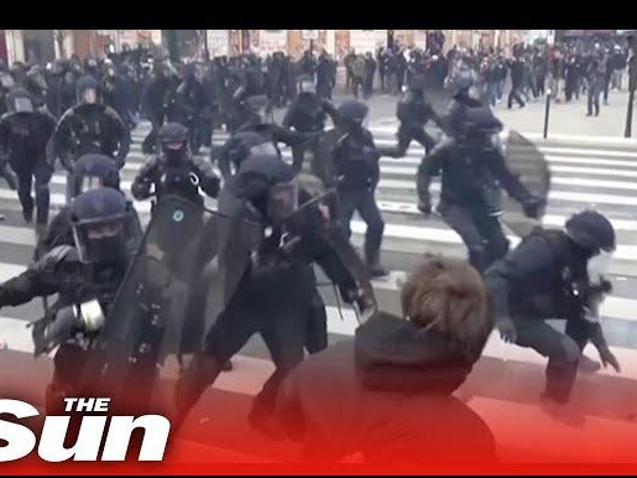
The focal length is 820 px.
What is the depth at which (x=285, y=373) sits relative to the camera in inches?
130

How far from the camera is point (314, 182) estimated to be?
166 inches

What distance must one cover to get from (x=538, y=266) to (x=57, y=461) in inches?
80.1

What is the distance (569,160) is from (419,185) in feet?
2.65

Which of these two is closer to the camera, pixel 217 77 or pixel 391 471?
pixel 391 471

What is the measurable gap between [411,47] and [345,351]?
62.0 inches

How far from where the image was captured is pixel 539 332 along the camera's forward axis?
3532mm

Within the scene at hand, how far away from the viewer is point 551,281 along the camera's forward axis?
137 inches

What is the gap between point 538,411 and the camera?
11.1ft

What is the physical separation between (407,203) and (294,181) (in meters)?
0.94

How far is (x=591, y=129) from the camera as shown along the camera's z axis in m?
4.70

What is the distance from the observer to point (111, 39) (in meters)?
3.43

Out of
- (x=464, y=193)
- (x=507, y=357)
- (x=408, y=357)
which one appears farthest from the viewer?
(x=464, y=193)

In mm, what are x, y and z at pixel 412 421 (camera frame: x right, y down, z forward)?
(239, 464, 2071)

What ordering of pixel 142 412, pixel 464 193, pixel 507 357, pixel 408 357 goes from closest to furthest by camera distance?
pixel 408 357, pixel 142 412, pixel 507 357, pixel 464 193

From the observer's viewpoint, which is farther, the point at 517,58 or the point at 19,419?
the point at 517,58

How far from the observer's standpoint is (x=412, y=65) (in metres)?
3.91

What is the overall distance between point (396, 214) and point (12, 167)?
2.90 m

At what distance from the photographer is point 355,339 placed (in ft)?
7.20

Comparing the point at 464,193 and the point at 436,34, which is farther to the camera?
the point at 464,193

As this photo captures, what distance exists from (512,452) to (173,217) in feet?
4.92

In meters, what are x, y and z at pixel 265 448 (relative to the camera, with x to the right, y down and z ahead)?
(-0.20, 0.78, 3.05)

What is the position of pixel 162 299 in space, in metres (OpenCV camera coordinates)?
(-0.55, 0.21, 2.92)
